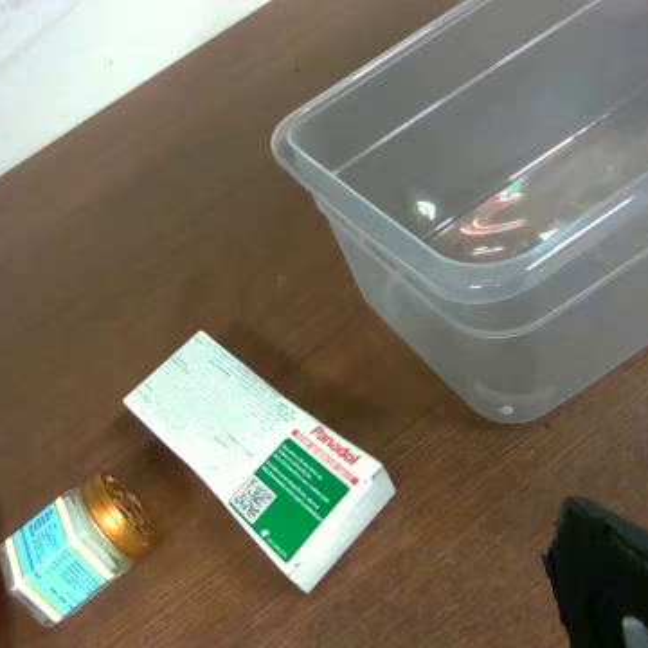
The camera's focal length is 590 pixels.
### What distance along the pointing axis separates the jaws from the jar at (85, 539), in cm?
Along the tool axis, the jar at (85, 539) sits beyond the tool tip by 9.4 cm.

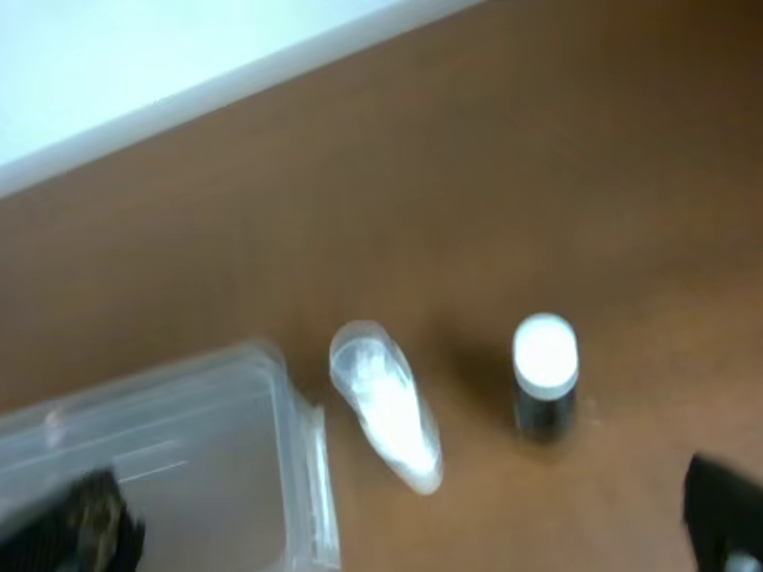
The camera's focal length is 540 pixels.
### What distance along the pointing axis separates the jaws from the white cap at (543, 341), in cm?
Along the tool axis, the white cap at (543, 341) sits beyond the tool tip by 16.0 cm.

